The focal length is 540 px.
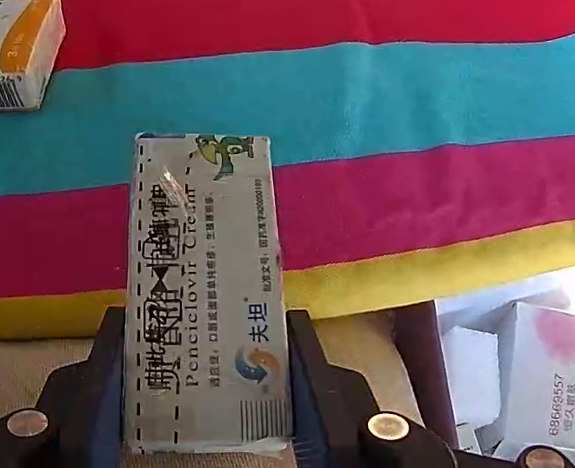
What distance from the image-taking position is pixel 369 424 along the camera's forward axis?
82mm

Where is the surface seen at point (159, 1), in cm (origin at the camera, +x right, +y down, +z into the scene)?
(-5.9, -11.1, 23.4)

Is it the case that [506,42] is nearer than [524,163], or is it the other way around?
[524,163]

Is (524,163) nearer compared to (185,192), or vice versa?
(185,192)

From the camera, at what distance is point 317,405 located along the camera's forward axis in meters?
0.088

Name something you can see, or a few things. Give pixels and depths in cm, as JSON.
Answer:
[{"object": "long white cream box", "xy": [203, 292], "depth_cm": 10.5}]

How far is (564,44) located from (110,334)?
0.267 m

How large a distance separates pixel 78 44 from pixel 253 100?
84 mm

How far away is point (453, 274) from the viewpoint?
0.593 feet

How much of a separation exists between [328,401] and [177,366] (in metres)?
0.029

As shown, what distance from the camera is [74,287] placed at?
15.6 centimetres

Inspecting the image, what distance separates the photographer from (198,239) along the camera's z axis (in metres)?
0.111

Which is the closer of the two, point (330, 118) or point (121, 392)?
point (121, 392)

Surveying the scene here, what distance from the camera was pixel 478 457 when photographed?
7.8 centimetres

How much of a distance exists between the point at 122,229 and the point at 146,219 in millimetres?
63

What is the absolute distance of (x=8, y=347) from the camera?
148 millimetres

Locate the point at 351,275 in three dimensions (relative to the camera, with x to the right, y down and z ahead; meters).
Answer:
(0.021, 0.014, 0.174)

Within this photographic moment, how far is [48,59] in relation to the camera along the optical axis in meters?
0.191
